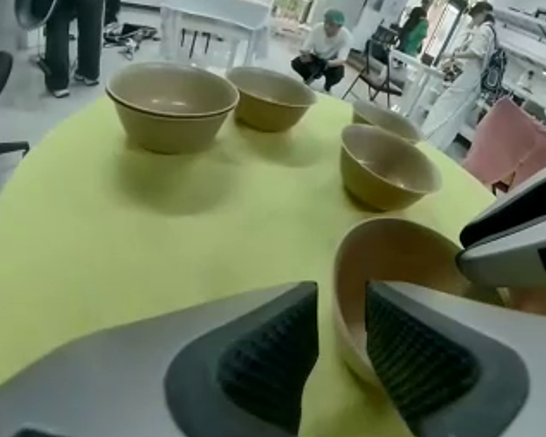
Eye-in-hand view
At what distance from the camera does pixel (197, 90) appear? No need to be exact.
26 centimeters
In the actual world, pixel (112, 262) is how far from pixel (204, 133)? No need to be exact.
12 centimeters
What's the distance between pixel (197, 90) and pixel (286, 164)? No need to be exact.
13 centimeters
